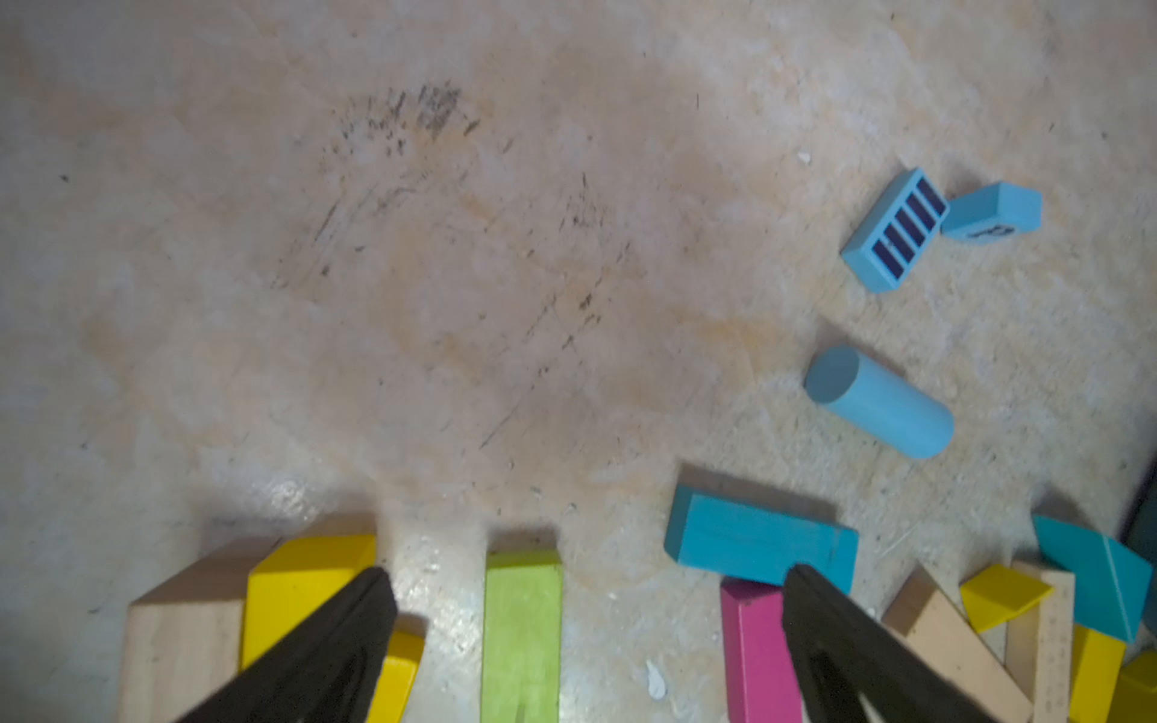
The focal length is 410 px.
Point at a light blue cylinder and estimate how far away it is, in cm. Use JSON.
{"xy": [876, 400], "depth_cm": 18.0}
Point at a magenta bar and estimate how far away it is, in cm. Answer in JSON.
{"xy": [751, 638], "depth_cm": 17.5}
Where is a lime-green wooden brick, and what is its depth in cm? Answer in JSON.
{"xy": [523, 626], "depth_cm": 15.4}
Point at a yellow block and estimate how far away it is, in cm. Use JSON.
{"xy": [300, 576], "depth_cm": 12.5}
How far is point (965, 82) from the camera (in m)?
0.237
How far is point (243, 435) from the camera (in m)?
0.148
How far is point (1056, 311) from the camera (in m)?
0.248
